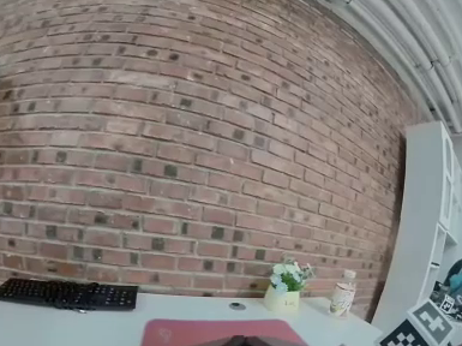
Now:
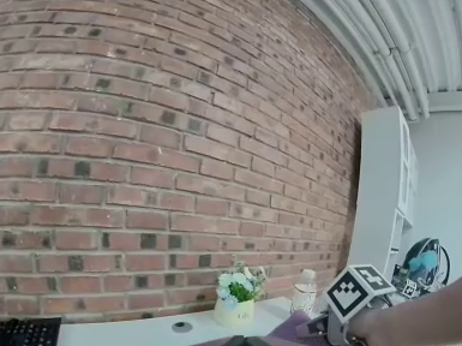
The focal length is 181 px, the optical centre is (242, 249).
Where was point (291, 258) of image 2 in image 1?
[334, 263]
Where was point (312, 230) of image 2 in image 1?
[356, 238]
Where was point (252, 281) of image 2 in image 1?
[300, 274]
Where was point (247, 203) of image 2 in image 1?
[299, 209]
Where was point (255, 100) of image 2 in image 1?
[307, 119]
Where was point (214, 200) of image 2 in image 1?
[272, 204]
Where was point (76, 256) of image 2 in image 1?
[158, 238]
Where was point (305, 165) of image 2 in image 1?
[351, 177]
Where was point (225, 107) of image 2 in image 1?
[283, 126]
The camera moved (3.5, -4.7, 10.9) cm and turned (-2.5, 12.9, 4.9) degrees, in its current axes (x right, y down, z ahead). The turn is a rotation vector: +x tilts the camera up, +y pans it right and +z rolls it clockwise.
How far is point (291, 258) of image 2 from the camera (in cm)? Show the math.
Match in image 1: (334, 263)
Lens distortion: too large to triangulate
Depth ≈ 83.5 cm
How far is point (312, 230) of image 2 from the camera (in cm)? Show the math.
Match in image 1: (356, 238)
Lens distortion: too large to triangulate
Depth ≈ 89.6 cm
